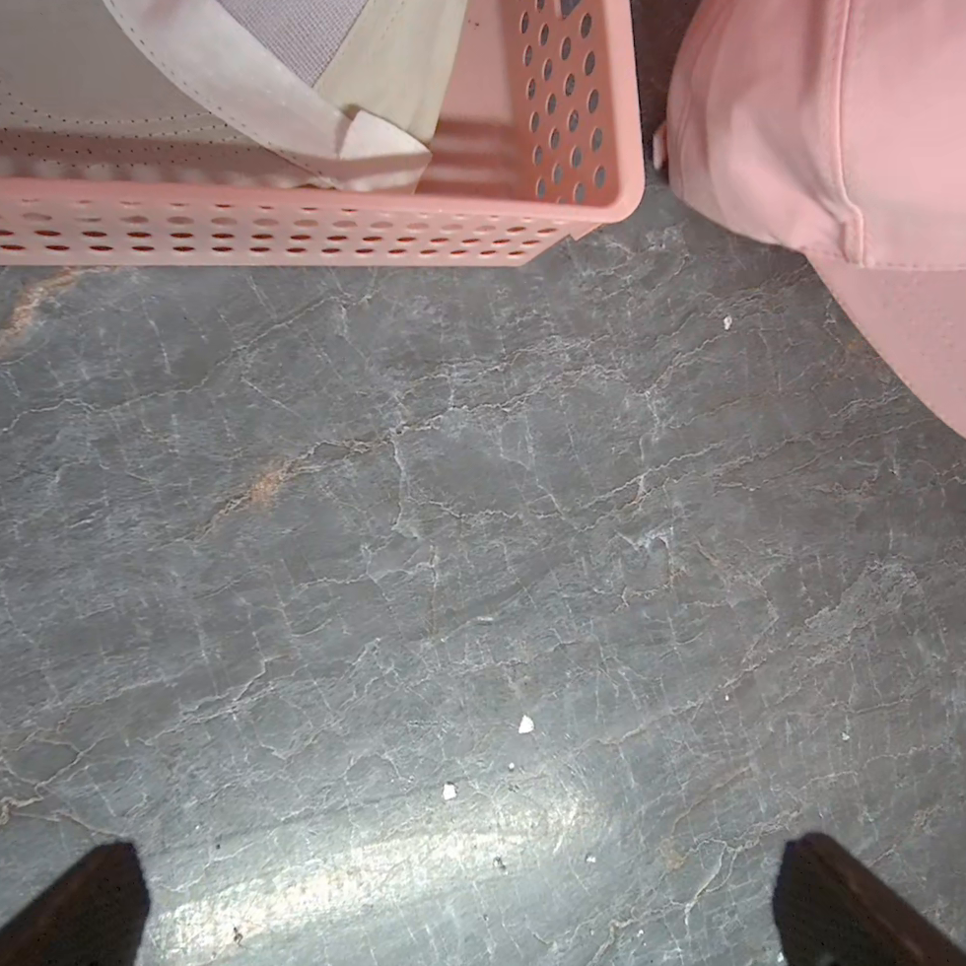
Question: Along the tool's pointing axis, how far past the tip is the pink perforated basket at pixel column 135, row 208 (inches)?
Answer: 6.6 inches

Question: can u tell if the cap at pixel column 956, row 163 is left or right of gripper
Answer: right

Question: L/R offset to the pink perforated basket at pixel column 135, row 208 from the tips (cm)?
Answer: left by 10.5 centimeters

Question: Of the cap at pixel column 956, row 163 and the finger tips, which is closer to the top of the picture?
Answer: the cap at pixel column 956, row 163

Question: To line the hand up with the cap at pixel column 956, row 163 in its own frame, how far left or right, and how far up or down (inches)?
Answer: right by 7.1 inches, then up by 3.1 inches

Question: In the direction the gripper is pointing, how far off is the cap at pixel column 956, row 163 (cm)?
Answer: 20.3 centimeters

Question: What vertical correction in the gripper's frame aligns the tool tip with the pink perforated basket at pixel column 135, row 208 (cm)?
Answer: up by 6.8 centimeters

